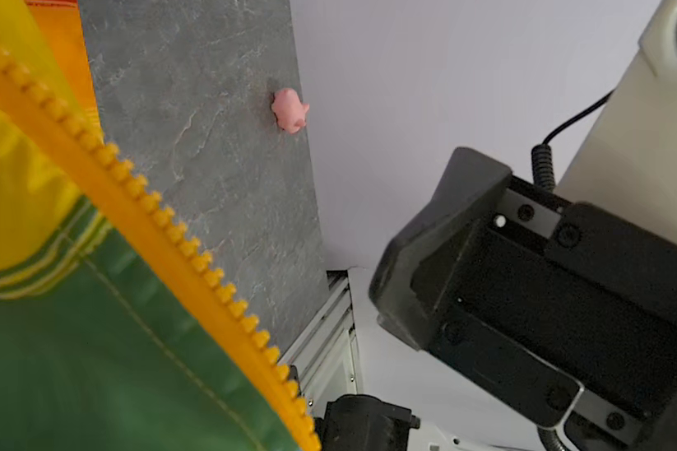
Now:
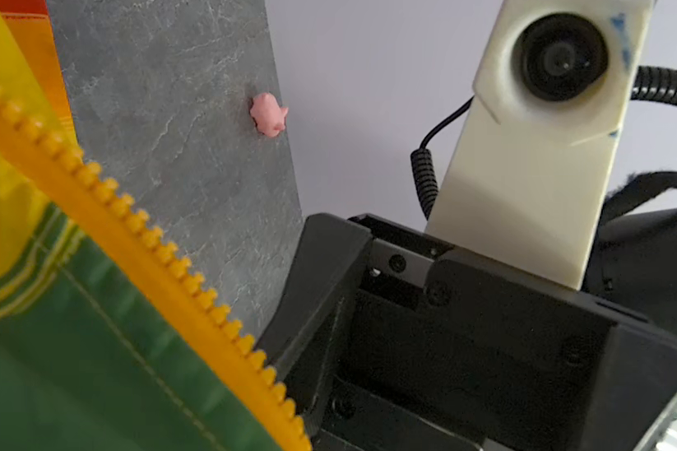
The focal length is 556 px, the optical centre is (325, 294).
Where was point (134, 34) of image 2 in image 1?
[161, 25]
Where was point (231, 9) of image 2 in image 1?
[256, 2]
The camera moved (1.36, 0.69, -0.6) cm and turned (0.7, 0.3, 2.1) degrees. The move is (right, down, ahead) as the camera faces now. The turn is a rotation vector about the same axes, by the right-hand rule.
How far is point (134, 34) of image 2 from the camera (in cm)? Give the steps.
Match in image 1: (161, 25)
Lens distortion: small, but non-square pixels can throw off triangulation
Depth by eye ≈ 41.7 cm
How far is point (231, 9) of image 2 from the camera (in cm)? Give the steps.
Match in image 1: (256, 2)
Lens distortion: small, but non-square pixels can throw off triangulation
Depth by eye ≈ 56.2 cm
